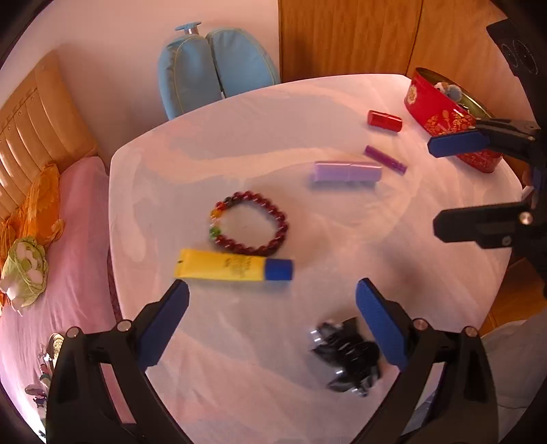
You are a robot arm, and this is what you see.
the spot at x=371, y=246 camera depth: 176 mm
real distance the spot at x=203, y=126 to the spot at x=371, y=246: 273 mm
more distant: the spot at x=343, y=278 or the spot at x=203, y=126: The spot at x=203, y=126
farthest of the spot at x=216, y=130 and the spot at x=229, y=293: The spot at x=216, y=130
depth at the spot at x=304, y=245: 180 mm
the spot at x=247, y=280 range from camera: 158 mm
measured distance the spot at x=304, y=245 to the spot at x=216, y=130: 204 mm
